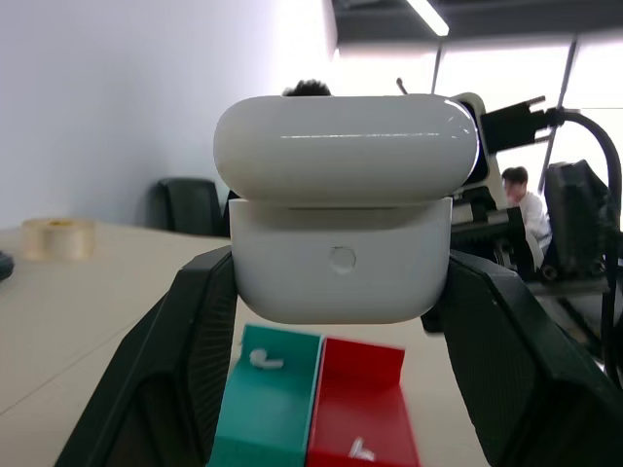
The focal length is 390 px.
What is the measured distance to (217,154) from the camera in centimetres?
7.4

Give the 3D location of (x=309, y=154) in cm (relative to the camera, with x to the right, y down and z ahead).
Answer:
(0.0, -1.5, 7.1)

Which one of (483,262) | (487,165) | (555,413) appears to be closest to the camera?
(555,413)

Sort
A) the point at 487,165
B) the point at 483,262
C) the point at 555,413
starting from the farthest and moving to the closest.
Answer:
the point at 487,165 > the point at 483,262 > the point at 555,413

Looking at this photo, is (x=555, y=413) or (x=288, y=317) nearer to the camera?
(x=555, y=413)

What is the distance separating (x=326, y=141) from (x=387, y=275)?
0.108 ft

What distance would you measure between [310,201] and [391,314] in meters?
0.031

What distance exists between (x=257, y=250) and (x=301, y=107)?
0.032 m

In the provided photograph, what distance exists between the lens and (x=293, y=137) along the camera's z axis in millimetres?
71

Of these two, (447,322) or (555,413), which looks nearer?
(555,413)

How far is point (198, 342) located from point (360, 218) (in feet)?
0.135

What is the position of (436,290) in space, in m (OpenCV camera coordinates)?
(0.028, 0.012, 0.086)

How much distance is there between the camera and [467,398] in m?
0.079

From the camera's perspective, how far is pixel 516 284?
2.75 inches

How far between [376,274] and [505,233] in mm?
106

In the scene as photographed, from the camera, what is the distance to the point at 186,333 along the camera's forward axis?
0.064 m

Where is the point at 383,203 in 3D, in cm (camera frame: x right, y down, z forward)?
(1.5, -0.6, 7.9)

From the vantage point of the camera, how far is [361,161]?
0.071 meters

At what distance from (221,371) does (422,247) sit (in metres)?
0.050

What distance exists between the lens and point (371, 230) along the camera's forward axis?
0.274 ft

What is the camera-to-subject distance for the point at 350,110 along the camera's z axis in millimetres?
73

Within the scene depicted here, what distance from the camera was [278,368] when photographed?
40.3cm
